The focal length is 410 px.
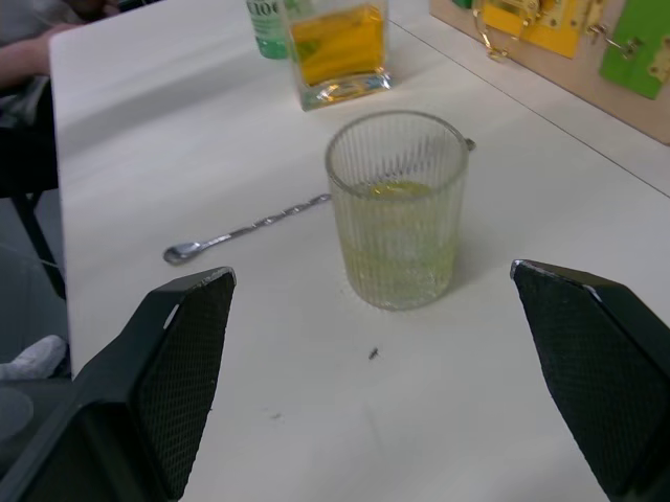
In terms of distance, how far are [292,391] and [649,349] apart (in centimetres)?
18.8

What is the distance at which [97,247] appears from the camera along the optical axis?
1.014ft

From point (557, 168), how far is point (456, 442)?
21.2 cm

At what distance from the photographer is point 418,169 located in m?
0.235

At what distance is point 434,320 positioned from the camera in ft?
0.787

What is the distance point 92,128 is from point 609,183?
1.520 feet

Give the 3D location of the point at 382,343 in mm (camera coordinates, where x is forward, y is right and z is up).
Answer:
(235, 27, -54)

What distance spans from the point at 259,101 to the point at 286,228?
0.581 feet

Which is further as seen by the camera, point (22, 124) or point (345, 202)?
point (22, 124)

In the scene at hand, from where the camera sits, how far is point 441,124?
8.10 inches

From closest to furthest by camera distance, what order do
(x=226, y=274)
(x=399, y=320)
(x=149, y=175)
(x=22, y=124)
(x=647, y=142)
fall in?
(x=226, y=274)
(x=399, y=320)
(x=647, y=142)
(x=149, y=175)
(x=22, y=124)

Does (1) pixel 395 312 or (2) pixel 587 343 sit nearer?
(2) pixel 587 343

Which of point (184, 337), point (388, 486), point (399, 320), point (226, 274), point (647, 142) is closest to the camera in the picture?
point (184, 337)

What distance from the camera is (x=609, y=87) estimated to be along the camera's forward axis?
314mm

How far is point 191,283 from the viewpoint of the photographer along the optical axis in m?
0.078

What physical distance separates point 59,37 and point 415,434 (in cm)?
69.8

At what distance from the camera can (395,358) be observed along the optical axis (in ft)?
0.751

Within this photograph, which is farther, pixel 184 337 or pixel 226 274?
pixel 226 274

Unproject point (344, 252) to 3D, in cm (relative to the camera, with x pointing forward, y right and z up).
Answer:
(23.9, 0.6, -0.3)

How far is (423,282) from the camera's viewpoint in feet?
0.765

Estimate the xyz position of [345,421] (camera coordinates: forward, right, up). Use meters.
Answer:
(0.210, 0.006, -0.089)

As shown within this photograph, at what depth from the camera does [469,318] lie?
0.238 metres
